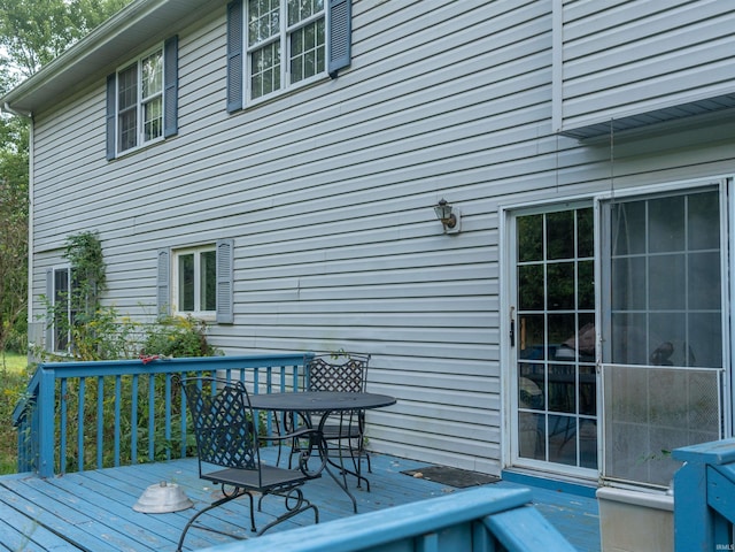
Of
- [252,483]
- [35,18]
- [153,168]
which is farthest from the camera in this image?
[35,18]

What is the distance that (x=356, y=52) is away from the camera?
6.64 meters

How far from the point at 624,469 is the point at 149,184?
303 inches

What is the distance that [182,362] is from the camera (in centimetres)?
590

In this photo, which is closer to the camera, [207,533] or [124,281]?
[207,533]

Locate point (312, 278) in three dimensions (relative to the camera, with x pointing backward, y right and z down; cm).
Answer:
(-711, -55, 3)

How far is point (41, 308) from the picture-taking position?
1292cm

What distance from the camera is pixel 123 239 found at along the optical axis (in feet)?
34.7

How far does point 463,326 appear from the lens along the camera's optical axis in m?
5.50

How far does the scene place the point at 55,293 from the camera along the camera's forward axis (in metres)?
12.4

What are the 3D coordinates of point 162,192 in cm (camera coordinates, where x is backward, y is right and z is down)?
(-965, -280, -114)

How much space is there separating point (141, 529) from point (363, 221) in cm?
341

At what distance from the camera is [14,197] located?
12977 millimetres

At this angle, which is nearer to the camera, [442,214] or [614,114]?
[614,114]

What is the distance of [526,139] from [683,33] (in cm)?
139

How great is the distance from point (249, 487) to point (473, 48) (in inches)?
145

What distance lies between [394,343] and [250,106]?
11.4 ft

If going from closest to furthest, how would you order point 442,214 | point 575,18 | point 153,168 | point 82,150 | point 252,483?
point 252,483 → point 575,18 → point 442,214 → point 153,168 → point 82,150

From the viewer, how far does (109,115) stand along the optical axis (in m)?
10.8

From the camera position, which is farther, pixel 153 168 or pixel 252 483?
pixel 153 168

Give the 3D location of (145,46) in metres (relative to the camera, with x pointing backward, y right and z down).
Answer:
(-10.09, -3.18, -3.27)

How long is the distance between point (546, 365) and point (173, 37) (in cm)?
705

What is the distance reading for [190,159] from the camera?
9117 millimetres
